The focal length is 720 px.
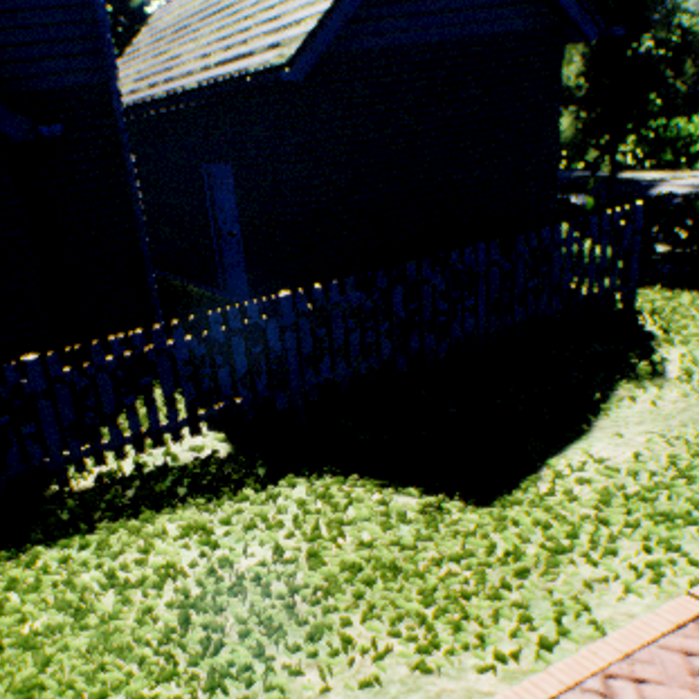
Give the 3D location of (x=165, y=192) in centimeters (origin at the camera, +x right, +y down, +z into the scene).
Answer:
(-395, -320, 1520)

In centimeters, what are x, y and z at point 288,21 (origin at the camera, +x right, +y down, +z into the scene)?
(-97, -447, 1077)

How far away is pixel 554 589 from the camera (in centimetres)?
521

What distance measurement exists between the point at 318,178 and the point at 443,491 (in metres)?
5.84

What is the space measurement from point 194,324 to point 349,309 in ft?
6.04

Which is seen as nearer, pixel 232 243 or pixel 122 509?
pixel 122 509

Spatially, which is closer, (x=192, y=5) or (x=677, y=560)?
(x=677, y=560)

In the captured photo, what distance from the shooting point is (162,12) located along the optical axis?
18.9 m

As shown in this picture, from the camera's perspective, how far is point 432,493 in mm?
6653

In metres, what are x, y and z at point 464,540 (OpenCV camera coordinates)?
(0.86, 1.53, 5.69)

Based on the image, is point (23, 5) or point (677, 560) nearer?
point (677, 560)

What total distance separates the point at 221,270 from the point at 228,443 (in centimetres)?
674

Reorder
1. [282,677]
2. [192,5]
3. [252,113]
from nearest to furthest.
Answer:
[282,677] < [252,113] < [192,5]

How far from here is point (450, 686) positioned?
419 cm

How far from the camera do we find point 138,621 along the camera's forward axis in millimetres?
4622

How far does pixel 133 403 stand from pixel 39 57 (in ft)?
14.9

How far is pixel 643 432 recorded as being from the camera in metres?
8.14

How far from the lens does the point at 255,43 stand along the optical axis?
1127cm

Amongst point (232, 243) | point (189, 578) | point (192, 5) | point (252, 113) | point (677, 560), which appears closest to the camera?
point (189, 578)

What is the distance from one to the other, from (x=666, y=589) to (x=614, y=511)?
1134mm

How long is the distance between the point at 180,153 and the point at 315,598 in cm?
1103

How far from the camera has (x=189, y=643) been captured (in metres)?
4.46

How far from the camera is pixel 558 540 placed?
581 centimetres
